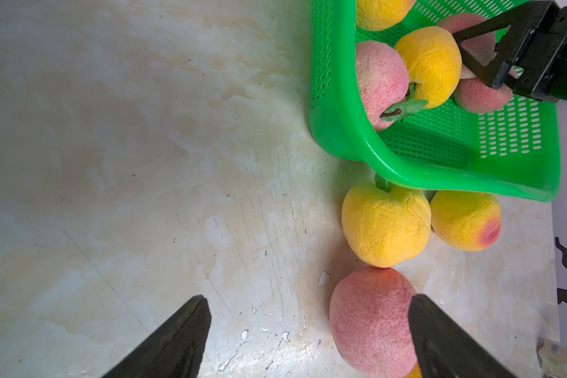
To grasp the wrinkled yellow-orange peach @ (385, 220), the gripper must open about 7.0 cm.
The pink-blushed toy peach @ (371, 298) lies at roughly 17.5 cm from the camera.
